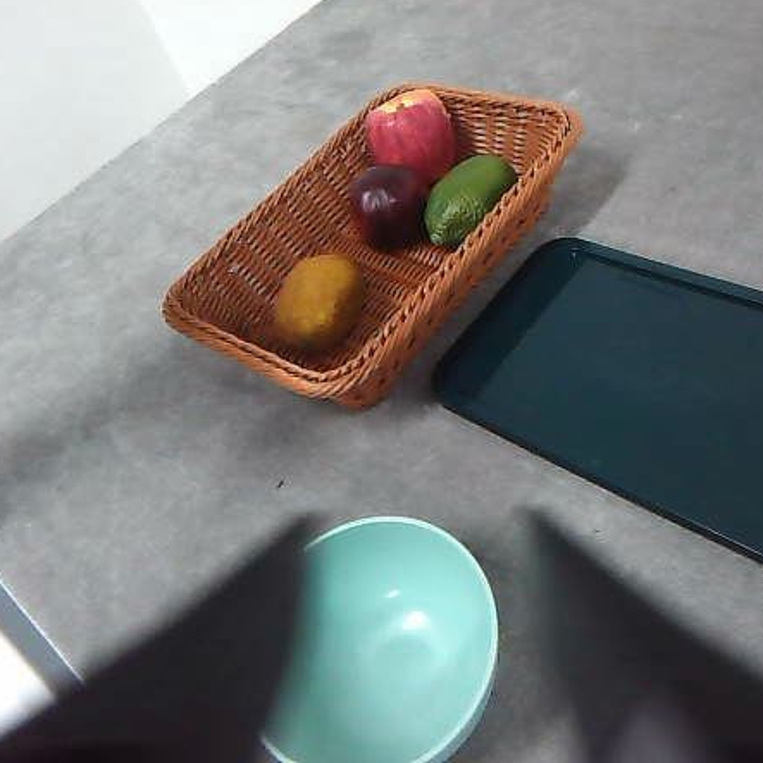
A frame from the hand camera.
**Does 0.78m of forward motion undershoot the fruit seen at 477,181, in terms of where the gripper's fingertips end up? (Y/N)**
N

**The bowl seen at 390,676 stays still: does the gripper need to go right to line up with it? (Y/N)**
N

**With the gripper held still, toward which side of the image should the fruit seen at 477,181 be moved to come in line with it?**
Left

